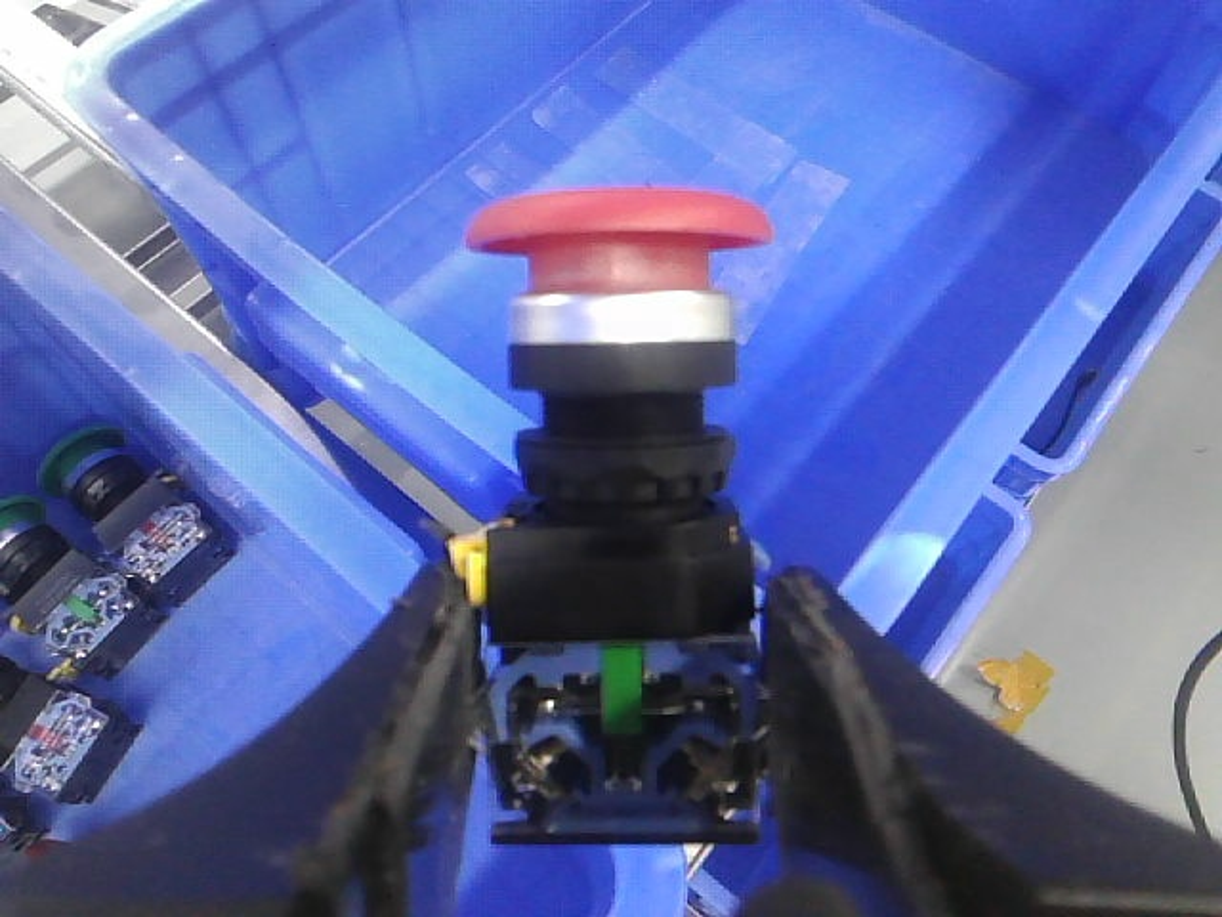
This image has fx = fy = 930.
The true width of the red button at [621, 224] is 1.2 centimetres.
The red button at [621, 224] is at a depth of 10.4 centimetres.
